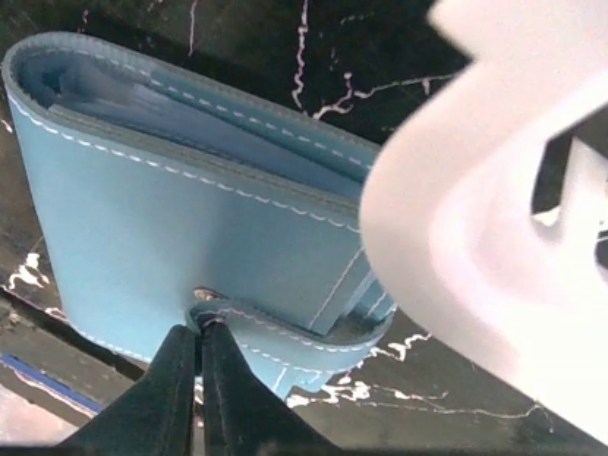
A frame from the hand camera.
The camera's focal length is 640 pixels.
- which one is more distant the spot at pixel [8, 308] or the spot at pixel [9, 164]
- The spot at pixel [8, 308].
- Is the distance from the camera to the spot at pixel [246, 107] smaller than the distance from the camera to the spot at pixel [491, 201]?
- No.
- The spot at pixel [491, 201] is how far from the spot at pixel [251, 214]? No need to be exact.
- 0.06 m.
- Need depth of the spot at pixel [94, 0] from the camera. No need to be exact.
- 0.10 m.
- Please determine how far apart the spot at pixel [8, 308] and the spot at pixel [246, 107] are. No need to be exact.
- 0.19 m.
